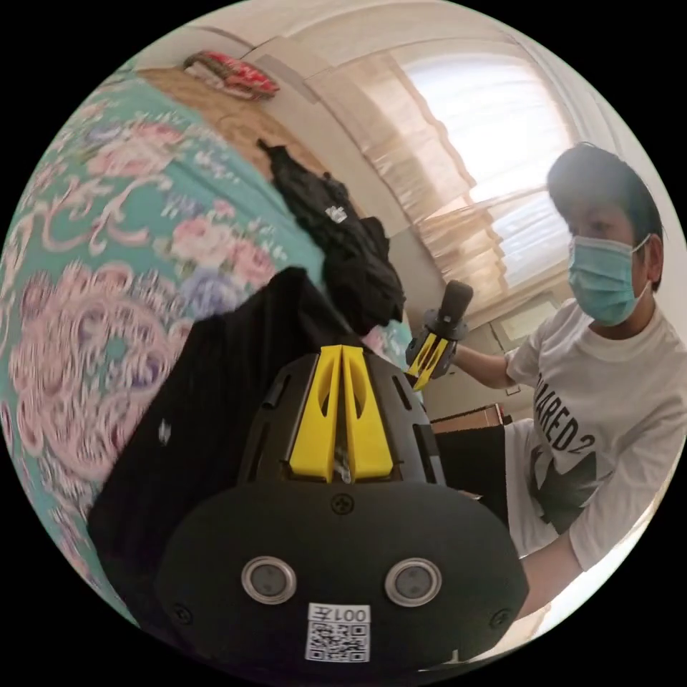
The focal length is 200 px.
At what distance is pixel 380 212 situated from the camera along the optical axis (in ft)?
4.128

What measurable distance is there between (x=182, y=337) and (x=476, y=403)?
2220 millimetres

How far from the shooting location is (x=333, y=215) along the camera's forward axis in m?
0.599

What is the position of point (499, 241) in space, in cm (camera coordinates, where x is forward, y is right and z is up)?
(131.8, 134.7, 95.1)

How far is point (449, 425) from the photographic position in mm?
1772

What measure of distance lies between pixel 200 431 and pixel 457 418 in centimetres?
213.2

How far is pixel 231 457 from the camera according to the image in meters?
0.143

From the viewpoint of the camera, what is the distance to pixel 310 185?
0.585 metres

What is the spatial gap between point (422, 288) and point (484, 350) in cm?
101.3

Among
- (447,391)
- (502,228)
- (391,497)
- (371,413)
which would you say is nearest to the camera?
(391,497)

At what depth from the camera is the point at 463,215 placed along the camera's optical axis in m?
1.219

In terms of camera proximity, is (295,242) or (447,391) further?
(447,391)

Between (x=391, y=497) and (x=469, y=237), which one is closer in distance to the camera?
(x=391, y=497)

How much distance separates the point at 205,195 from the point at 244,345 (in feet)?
0.865

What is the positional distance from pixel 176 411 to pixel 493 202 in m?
2.017

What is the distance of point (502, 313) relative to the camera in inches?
76.45

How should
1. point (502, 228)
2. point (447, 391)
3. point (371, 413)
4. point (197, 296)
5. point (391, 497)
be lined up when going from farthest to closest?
point (447, 391) → point (502, 228) → point (197, 296) → point (371, 413) → point (391, 497)

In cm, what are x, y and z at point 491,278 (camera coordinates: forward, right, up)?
(160.4, 143.1, 69.4)

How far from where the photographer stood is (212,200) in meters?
0.221

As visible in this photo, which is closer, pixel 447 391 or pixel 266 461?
pixel 266 461

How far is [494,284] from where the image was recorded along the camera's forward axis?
64.82 inches

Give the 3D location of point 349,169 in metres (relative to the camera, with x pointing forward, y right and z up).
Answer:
(1.012, 0.020, 1.186)

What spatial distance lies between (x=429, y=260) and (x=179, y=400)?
74.23 inches
